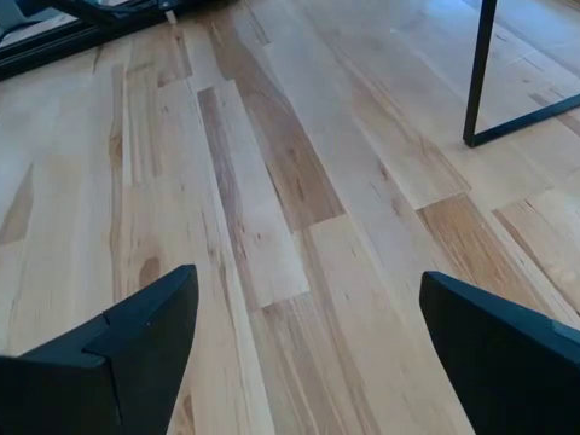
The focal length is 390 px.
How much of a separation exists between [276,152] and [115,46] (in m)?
0.38

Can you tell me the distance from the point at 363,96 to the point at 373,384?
26.1 cm

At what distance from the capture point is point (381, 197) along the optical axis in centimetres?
29.3

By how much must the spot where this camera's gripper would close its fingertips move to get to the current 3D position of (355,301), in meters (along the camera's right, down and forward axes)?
(0.034, 0.034, 0.137)

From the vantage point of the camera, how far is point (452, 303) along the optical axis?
0.09 metres

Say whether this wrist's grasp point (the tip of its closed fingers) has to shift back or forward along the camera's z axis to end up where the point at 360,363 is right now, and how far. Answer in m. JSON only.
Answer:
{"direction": "forward", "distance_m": 0.113}

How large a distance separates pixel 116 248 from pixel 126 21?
0.42m

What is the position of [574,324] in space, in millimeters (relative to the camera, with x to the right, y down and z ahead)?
(154, 58, 213)

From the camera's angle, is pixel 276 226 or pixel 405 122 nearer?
pixel 276 226

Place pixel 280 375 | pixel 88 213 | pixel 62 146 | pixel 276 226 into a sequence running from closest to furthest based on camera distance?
pixel 280 375
pixel 276 226
pixel 88 213
pixel 62 146

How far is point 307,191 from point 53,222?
235 mm

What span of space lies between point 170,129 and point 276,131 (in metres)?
0.12

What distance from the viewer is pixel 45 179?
1.297ft

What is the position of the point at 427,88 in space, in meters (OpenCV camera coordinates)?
(0.125, -0.117, 0.358)

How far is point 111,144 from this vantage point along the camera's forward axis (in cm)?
40.9

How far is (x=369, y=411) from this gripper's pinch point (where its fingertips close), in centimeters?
13.3

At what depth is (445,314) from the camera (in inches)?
3.74

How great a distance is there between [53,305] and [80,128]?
23.4 centimetres

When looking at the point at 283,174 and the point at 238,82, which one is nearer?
the point at 283,174

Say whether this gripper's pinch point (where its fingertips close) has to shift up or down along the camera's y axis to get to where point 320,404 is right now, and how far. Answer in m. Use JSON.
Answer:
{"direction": "down", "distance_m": 0.084}

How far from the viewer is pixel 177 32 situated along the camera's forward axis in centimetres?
54.8

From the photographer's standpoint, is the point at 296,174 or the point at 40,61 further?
the point at 40,61

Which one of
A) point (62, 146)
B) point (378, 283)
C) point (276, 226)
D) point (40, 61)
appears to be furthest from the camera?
point (40, 61)

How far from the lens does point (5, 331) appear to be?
0.938 feet

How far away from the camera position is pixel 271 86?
0.41 metres

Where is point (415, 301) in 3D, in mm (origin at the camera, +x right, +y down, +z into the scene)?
(76, 51, 239)

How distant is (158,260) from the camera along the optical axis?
29.9 cm
